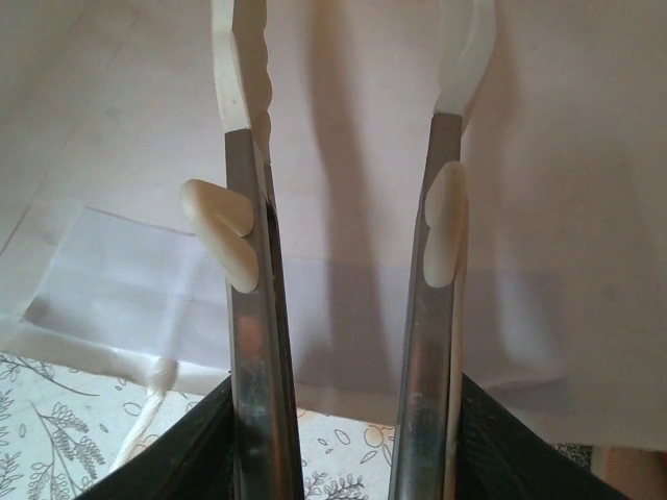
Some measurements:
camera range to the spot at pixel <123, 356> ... 18.8 centimeters
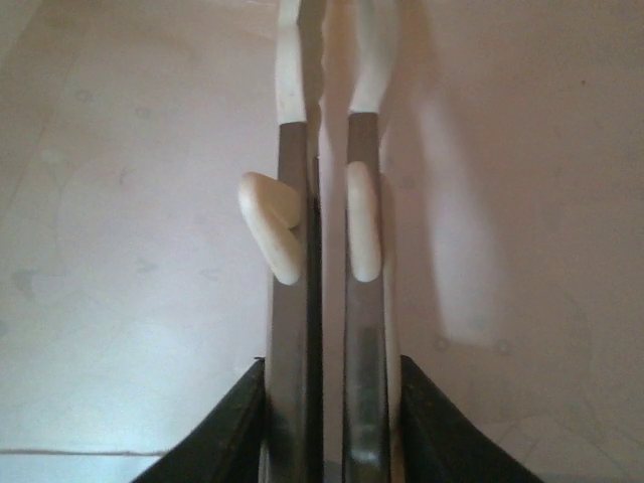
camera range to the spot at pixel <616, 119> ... 15.7 centimeters
